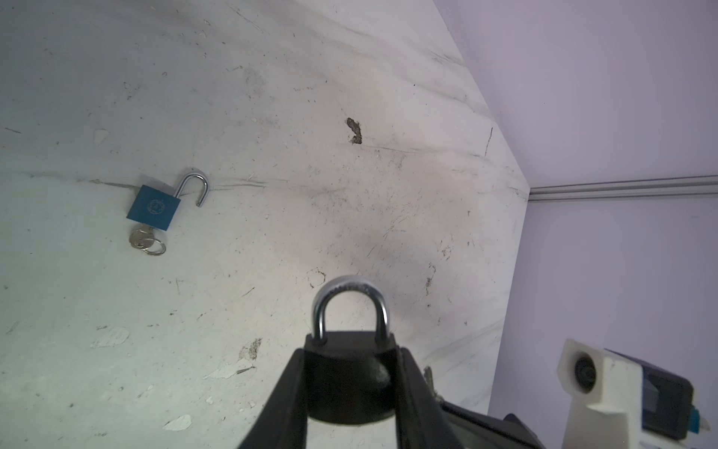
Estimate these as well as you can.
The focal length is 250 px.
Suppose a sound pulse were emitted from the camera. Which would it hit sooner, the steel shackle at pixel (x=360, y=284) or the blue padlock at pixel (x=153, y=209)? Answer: the steel shackle
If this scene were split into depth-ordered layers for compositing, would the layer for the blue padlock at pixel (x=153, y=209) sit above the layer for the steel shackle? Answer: no
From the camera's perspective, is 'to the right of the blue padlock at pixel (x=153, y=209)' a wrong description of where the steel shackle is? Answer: no
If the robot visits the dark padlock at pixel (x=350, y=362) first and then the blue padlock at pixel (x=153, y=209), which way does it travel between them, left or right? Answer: left
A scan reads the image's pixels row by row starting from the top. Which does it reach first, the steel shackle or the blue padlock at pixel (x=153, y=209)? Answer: the blue padlock
